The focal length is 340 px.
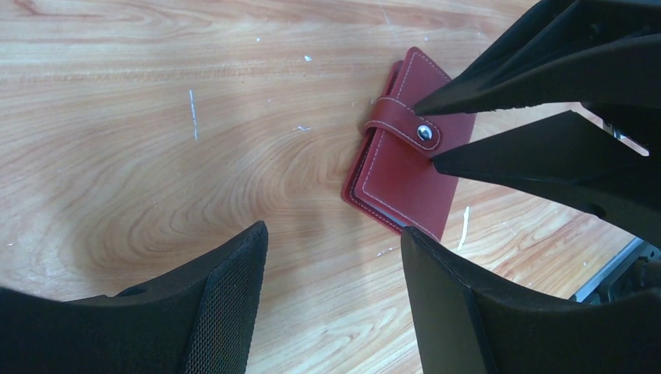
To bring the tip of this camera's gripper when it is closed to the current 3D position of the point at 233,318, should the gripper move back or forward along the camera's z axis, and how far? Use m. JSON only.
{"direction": "back", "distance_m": 0.047}

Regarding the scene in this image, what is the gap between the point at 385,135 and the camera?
7.19 inches

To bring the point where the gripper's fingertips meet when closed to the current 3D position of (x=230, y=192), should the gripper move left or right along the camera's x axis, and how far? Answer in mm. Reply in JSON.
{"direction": "left", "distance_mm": 49}

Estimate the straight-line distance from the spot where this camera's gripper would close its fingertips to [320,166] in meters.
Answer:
0.05

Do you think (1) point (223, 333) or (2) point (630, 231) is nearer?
(1) point (223, 333)

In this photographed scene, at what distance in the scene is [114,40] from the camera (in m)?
0.14

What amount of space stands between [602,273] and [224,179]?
0.43m

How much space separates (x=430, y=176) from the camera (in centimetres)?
19.8

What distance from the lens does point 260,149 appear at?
0.546 feet

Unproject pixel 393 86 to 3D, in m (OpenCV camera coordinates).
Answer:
(0.036, -0.066, 0.214)

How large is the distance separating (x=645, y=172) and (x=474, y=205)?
135 mm

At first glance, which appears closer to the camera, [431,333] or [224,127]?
[431,333]

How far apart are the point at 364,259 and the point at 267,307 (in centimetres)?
6.2

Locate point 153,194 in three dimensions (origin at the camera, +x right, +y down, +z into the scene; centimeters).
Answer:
(-7.6, 0.2, 13.9)

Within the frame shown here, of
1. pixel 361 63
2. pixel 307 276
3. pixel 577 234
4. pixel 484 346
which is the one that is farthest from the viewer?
pixel 577 234

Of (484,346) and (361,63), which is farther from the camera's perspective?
(361,63)

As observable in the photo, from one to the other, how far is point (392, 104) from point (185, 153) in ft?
0.36

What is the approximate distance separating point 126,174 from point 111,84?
1.44 inches

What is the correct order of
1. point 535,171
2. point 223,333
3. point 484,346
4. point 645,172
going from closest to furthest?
point 484,346 → point 223,333 → point 645,172 → point 535,171

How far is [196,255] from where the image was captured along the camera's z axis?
5.76 inches

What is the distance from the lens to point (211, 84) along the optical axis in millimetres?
156

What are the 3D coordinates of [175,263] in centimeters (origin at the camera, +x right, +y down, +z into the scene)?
(-6.8, 3.1, 14.2)

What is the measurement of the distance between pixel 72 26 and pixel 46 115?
0.121ft

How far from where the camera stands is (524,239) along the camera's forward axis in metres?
0.29

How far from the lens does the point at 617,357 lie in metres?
0.04

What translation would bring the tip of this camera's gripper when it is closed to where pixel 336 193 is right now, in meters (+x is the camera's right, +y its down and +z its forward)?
(0.001, -0.017, 0.039)

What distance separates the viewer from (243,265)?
11.3 cm
